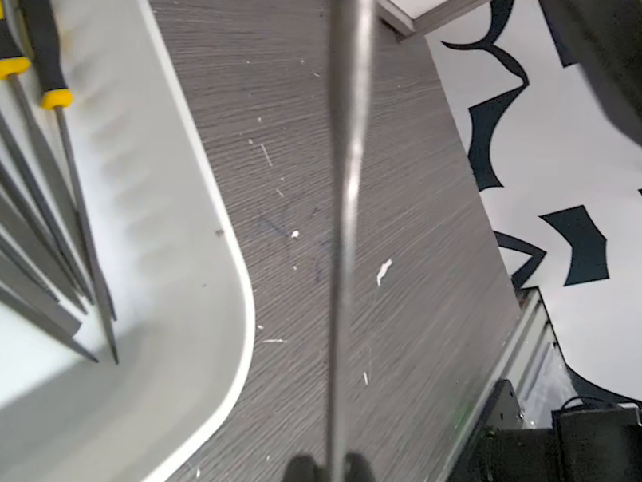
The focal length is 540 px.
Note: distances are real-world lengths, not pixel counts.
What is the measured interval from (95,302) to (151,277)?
0.027 m

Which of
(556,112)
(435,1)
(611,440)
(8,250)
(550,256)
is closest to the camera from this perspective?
(8,250)

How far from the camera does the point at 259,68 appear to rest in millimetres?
396

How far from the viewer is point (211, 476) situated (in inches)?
11.44

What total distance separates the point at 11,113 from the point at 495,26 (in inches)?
24.84

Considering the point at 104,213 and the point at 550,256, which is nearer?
the point at 104,213

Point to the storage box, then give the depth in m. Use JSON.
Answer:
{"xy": [242, 321], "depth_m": 0.240}

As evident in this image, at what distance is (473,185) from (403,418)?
356mm

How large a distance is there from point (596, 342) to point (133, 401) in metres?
0.694

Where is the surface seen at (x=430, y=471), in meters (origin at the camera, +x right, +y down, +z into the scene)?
(0.090, 0.173, 0.458)

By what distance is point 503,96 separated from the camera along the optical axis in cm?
71.7

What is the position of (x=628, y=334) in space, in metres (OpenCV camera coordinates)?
(0.411, 0.113, 0.731)

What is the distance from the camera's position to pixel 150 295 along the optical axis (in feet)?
0.871

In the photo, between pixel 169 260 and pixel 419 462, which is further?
pixel 419 462

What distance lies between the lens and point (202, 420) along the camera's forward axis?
216 millimetres

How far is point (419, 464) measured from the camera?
447 mm

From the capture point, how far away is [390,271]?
0.482 metres

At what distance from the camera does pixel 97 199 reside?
0.851 feet
